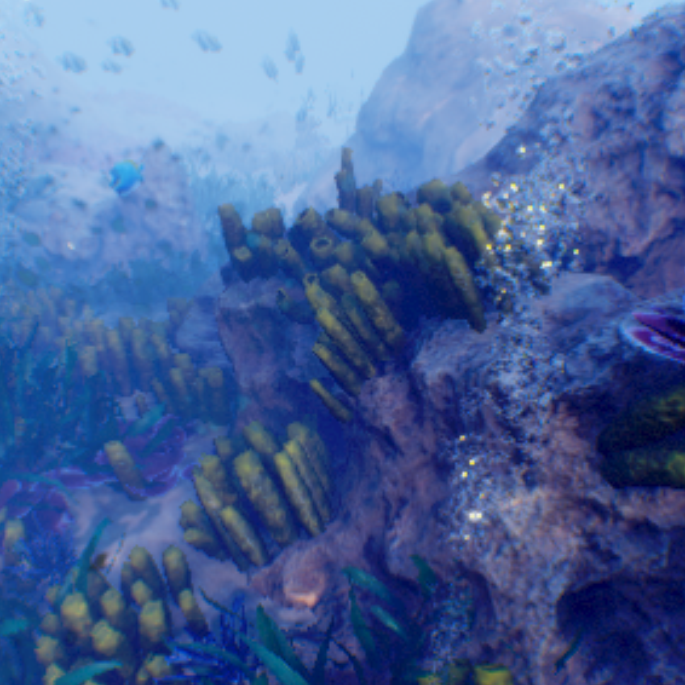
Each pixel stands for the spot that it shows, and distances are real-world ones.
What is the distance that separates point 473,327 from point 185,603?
2304mm

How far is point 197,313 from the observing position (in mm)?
8618

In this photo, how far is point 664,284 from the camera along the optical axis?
5551 mm

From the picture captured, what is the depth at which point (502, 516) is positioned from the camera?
380 centimetres

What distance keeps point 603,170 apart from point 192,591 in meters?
3.93

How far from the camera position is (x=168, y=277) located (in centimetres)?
1188

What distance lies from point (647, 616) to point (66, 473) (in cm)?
457

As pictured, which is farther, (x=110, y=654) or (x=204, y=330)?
(x=204, y=330)

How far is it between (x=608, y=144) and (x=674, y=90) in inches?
19.6

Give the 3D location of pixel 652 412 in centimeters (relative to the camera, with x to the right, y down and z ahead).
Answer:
(124, 29, 318)

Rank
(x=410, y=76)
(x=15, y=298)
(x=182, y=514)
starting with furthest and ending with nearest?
(x=410, y=76)
(x=15, y=298)
(x=182, y=514)

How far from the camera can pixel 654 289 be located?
556 centimetres

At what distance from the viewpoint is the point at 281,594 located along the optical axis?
15.5ft

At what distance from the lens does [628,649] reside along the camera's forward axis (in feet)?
11.8

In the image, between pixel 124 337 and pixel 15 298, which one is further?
pixel 15 298

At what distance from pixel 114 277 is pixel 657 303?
9.33 meters

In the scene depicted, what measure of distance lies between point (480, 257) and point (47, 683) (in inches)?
129

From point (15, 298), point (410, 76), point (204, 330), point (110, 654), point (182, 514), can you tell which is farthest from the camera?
point (410, 76)

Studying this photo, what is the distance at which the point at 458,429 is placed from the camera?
4222 millimetres

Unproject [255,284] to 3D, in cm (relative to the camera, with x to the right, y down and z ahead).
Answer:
(-71, -46, 618)

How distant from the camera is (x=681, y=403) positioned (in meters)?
3.05

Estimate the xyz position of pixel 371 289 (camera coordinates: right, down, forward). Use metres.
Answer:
(0.16, -0.31, 4.58)

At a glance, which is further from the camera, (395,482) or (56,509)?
(56,509)
